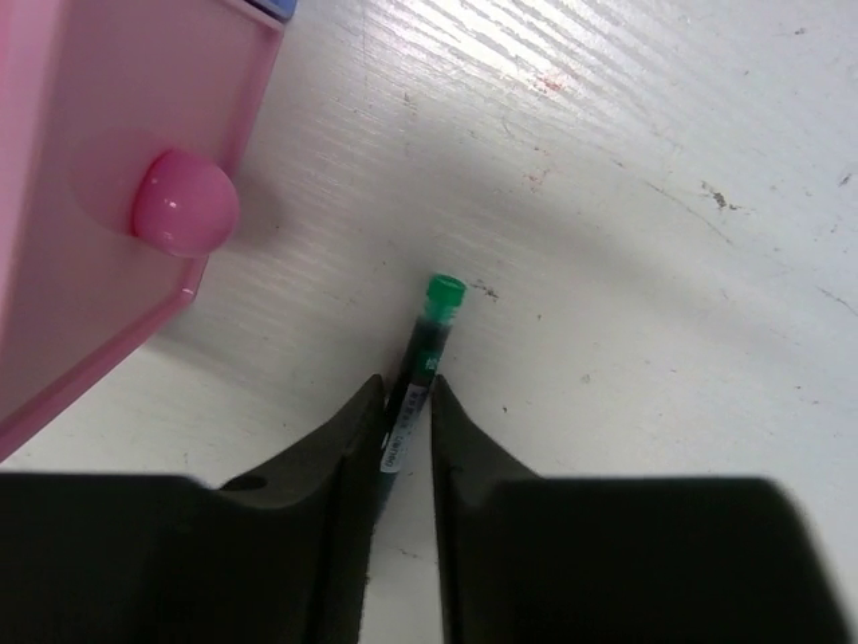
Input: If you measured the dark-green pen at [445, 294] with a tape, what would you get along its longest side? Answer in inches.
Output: 2.4 in
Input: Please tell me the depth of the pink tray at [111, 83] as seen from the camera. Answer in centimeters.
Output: 6.5 cm
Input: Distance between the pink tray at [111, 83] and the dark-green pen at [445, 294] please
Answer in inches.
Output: 3.3 in
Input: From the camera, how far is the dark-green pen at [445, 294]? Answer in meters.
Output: 0.134 m
